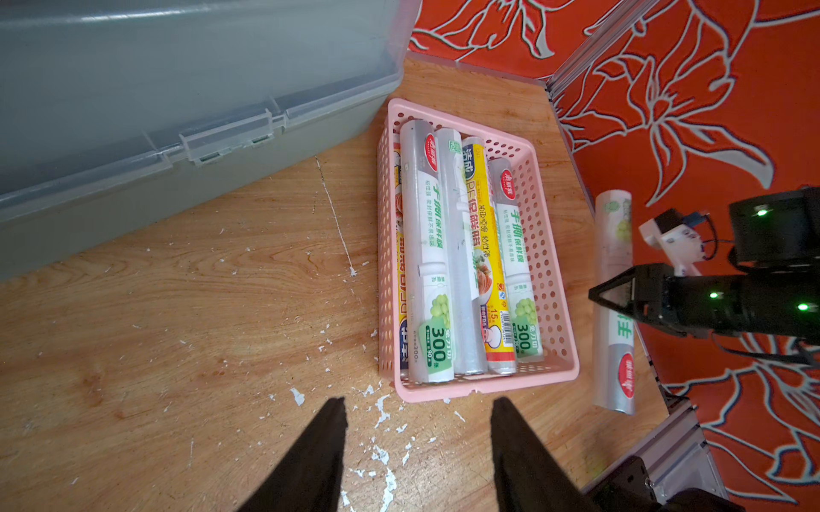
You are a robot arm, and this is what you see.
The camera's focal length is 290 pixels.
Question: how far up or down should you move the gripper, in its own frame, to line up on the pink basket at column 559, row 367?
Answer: down 8.4 inches

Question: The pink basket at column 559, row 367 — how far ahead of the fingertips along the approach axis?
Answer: around 8.2 inches

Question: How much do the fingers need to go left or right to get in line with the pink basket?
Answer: right 7.5 inches

